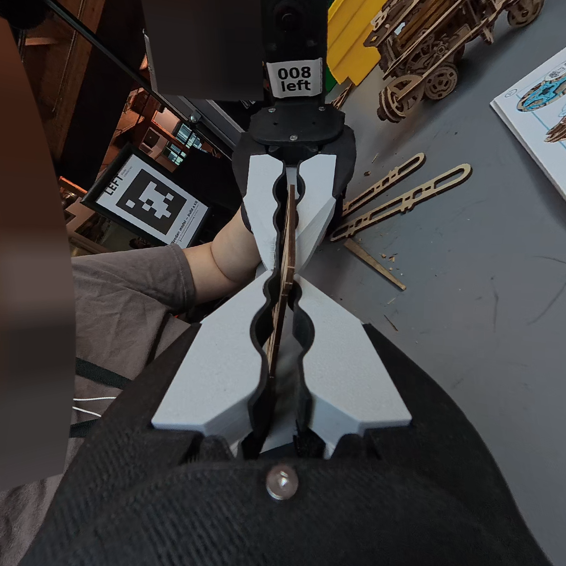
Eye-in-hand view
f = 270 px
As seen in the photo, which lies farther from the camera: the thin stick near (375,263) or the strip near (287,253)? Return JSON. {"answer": "thin stick"}
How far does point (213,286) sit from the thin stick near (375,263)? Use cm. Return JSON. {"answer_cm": 32.3}
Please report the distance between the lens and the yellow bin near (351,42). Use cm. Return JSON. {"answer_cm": 45.8}
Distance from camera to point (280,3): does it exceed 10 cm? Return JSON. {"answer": true}
